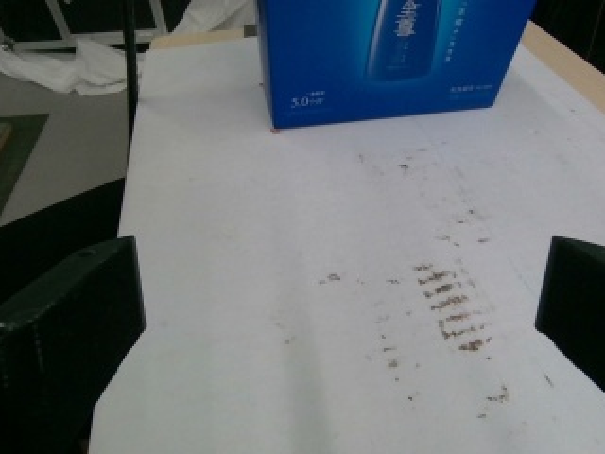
Operator: Estimate the distance from the camera to point [418, 229].
Robot: 0.335 metres
Operator: Report the depth value at point [84, 224].
Robot: 0.451 metres
Operator: How much distance separates the camera from point [513, 184]?
Robot: 0.370 metres
Operator: How far is point [488, 335] from me, looking through this camera?
Robot: 0.273 metres
Operator: Of the two, point [309, 235] and point [568, 122], which one is farther back?
Robot: point [568, 122]
Operator: Report the depth value at point [484, 180].
Robot: 0.373 metres
